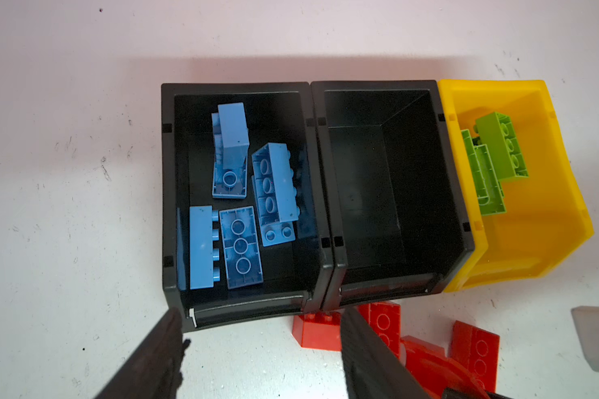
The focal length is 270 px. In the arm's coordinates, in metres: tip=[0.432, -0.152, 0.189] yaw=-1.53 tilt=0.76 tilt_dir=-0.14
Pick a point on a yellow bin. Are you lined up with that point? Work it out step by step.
Yellow bin: at (544, 235)
Where the gripper would land if lowered straight down: (232, 282)
Gap right in the image: about 0.311 m
Gap up in the image: about 0.038 m
Image right, in the arm's axes = (cos(yaw), sin(yaw)) = (cos(-1.53), sin(-1.53)) = (0.041, -0.999)
Image up, in the arm's axes = (-sin(yaw), cos(yaw)) = (0.999, 0.041)
Move = gap right * image right + gap up * image up = 0.311 * (0.041, -0.999) + 0.038 * (0.999, 0.041) = (0.051, -0.309) m
Target = tip + move = (0.432, -0.152) + (0.051, -0.309) = (0.483, -0.461) m
Length of the move = sqrt(0.051^2 + (-0.309)^2) = 0.313 m
Lined up (within 0.02 m)? 0.313 >= 0.02, so no
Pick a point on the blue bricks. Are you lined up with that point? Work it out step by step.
Blue bricks: at (240, 247)
Where the gripper would land if lowered straight down: (232, 282)
Gap right in the image: about 0.006 m
Gap up in the image: about 0.028 m
Image right, in the arm's axes = (cos(yaw), sin(yaw)) = (cos(-1.53), sin(-1.53)) = (0.041, -0.999)
Image up, in the arm's axes = (-sin(yaw), cos(yaw)) = (0.999, 0.041)
Move = gap right * image right + gap up * image up = 0.006 * (0.041, -0.999) + 0.028 * (0.999, 0.041) = (0.028, -0.005) m
Target = tip + move = (0.432, -0.152) + (0.028, -0.005) = (0.460, -0.157) m
Length of the move = sqrt(0.028^2 + (-0.005)^2) = 0.028 m
Lined up (within 0.02 m)? 0.028 >= 0.02, so no
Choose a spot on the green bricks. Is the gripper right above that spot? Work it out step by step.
Green bricks: at (497, 148)
Where the gripper would land if lowered straight down: (232, 282)
Gap right in the image: about 0.259 m
Gap up in the image: about 0.117 m
Image right, in the arm's axes = (cos(yaw), sin(yaw)) = (cos(-1.53), sin(-1.53)) = (0.041, -0.999)
Image up, in the arm's axes = (-sin(yaw), cos(yaw)) = (0.999, 0.041)
Move = gap right * image right + gap up * image up = 0.259 * (0.041, -0.999) + 0.117 * (0.999, 0.041) = (0.128, -0.254) m
Target = tip + move = (0.432, -0.152) + (0.128, -0.254) = (0.560, -0.406) m
Length of the move = sqrt(0.128^2 + (-0.254)^2) = 0.284 m
Lined up (within 0.02 m)? 0.284 >= 0.02, so no
